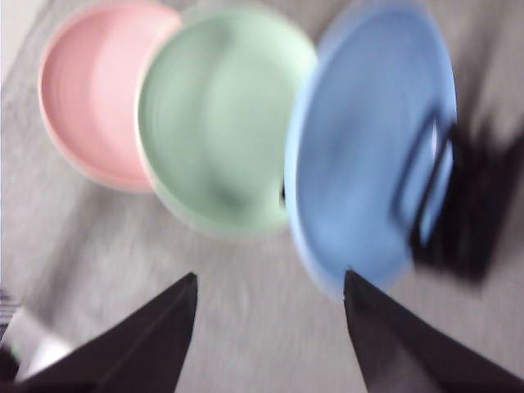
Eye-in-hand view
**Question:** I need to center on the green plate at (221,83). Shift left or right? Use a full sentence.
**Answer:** The green plate at (221,83) lies to the gripper's left.

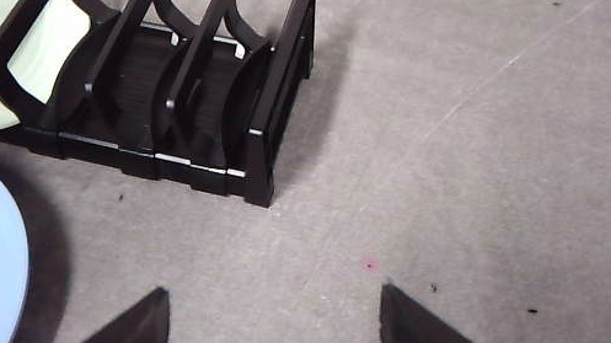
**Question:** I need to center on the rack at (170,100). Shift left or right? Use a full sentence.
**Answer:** The rack at (170,100) lies to the gripper's left.

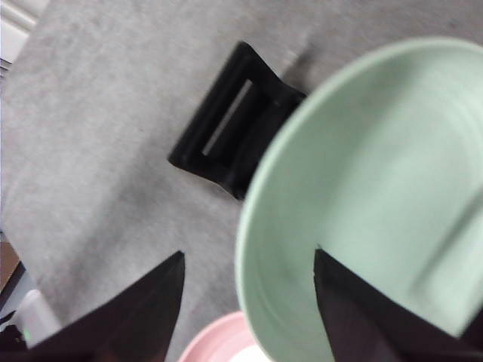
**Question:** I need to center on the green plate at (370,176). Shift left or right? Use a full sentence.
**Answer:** The green plate at (370,176) lies to the gripper's right.

